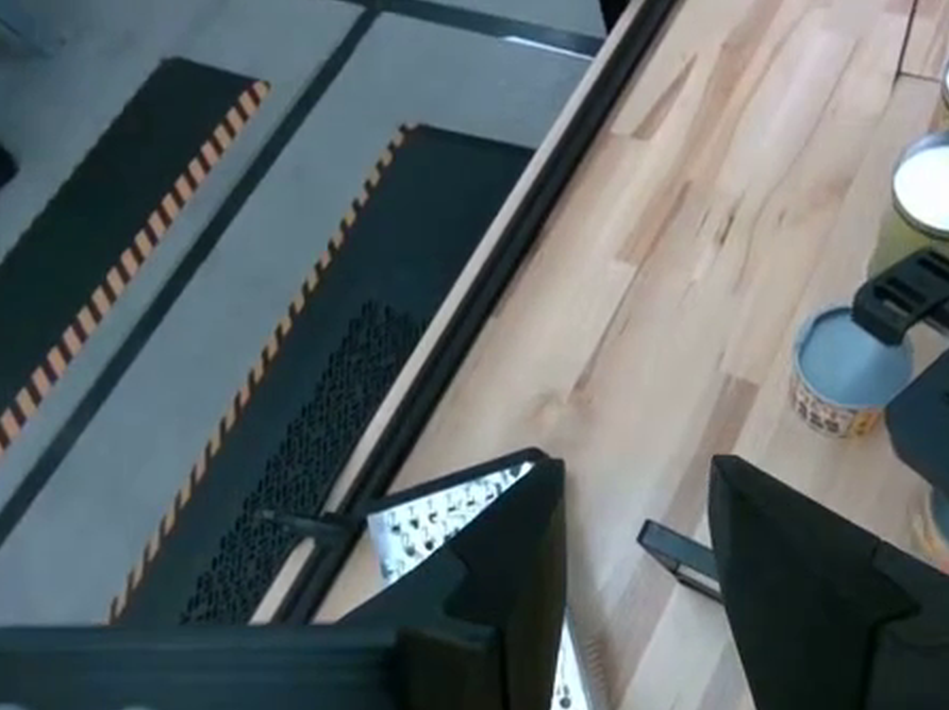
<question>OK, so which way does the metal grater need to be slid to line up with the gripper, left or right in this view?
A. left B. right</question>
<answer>B.</answer>
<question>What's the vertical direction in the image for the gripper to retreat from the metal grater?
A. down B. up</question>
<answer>B.</answer>
